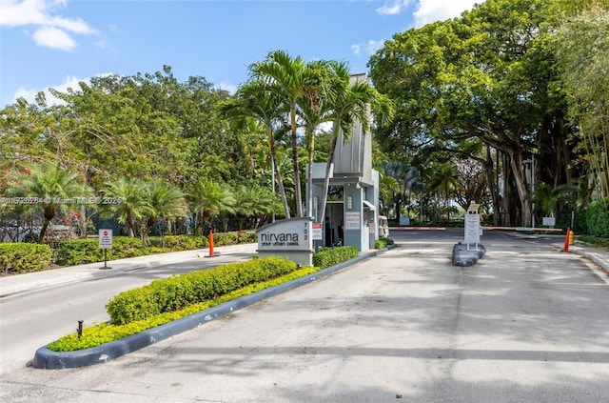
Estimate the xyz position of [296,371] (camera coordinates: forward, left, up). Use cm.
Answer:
(543, 9, -187)

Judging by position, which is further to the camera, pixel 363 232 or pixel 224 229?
pixel 224 229

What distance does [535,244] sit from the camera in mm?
26531

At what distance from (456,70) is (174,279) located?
27.8 m

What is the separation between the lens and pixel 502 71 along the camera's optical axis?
3150 centimetres

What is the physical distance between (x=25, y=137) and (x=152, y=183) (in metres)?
5.15

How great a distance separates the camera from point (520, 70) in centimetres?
3009

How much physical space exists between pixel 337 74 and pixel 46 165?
10.9 metres

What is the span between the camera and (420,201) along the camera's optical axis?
58.7 m

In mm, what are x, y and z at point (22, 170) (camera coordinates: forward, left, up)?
(18203, 10433, 1161)

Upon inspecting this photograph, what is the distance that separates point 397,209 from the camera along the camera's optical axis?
54531mm

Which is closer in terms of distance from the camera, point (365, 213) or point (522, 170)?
point (365, 213)

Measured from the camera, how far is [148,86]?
3447 centimetres

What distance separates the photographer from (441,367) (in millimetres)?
5469

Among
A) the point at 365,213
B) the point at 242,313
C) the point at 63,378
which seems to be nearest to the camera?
the point at 63,378

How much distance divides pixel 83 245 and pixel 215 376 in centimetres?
1405

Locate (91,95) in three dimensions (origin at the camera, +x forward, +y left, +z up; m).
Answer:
(26.20, 11.32, 5.62)

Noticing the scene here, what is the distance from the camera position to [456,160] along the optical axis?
58.9m

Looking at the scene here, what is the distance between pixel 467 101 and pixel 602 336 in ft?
84.9

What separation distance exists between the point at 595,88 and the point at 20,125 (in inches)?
903

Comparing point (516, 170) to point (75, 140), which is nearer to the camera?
point (75, 140)

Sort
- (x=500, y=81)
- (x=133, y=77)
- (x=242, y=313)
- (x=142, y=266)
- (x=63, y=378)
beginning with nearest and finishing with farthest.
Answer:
(x=63, y=378), (x=242, y=313), (x=142, y=266), (x=500, y=81), (x=133, y=77)

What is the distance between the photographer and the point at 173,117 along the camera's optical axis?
30.1 metres
